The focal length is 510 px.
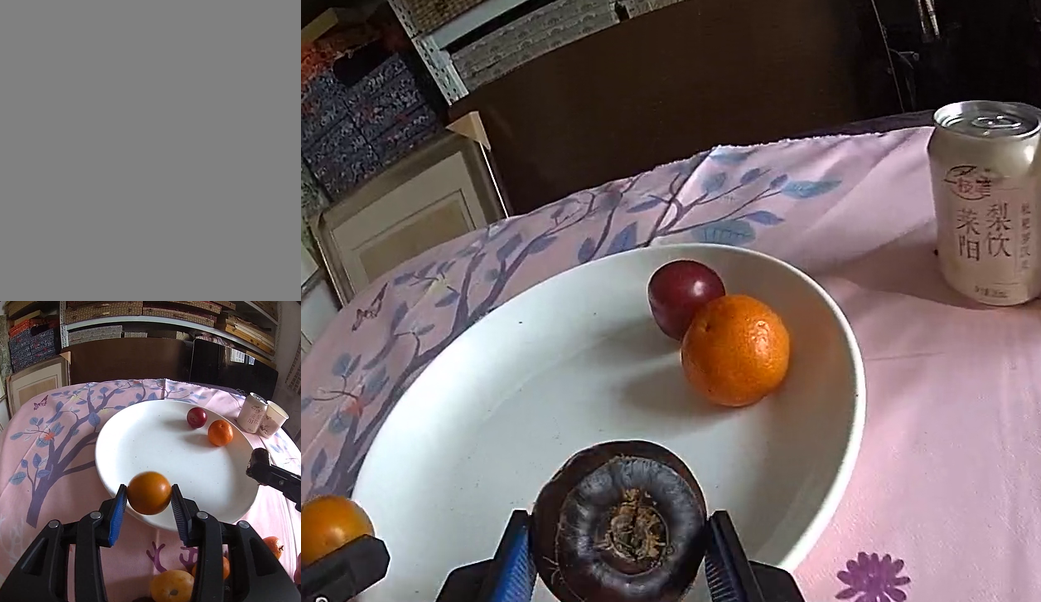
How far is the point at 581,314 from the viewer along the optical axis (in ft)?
1.026

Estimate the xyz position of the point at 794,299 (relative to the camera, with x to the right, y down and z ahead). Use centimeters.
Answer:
(5.8, -0.2, 23.5)

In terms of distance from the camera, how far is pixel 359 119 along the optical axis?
117.5 cm

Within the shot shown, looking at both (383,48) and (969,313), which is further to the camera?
(383,48)

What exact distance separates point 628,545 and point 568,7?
113.0 centimetres

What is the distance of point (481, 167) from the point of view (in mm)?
1077

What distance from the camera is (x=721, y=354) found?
0.208 meters

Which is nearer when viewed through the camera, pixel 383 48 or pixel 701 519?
pixel 701 519

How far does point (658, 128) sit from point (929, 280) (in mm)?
866

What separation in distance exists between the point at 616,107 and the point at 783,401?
939mm

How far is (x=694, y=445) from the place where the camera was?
0.706 feet

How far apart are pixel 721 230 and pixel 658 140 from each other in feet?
2.440

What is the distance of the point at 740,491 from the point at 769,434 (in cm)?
2.9

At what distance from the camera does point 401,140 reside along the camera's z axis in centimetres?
120.6

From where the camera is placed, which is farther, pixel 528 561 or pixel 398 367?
pixel 398 367

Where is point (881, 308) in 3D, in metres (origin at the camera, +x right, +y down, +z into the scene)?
(0.109, 0.000, 0.250)

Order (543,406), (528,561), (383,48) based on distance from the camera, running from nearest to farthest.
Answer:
(528,561) < (543,406) < (383,48)

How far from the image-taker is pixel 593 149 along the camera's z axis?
1071 mm

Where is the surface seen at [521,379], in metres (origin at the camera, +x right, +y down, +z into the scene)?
(-0.090, 0.045, 0.295)

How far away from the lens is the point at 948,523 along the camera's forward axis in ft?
0.490

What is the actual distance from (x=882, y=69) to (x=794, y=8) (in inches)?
7.80

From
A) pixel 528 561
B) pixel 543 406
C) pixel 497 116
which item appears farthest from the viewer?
pixel 497 116

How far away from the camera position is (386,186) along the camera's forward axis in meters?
1.138
